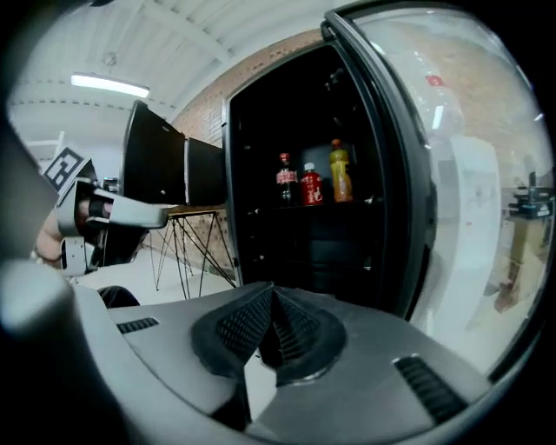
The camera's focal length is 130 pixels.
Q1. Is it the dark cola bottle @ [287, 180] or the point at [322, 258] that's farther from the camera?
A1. the point at [322, 258]

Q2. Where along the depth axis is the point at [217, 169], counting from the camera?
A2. 95.2 centimeters

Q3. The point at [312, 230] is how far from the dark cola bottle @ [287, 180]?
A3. 28.0 centimeters

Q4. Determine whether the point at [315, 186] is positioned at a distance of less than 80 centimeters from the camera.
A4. yes

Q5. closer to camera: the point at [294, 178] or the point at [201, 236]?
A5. the point at [294, 178]

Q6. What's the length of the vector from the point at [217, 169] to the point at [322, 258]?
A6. 97.0 centimeters

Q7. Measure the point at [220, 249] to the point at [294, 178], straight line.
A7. 122.3 centimeters

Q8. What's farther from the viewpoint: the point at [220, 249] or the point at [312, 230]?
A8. the point at [220, 249]

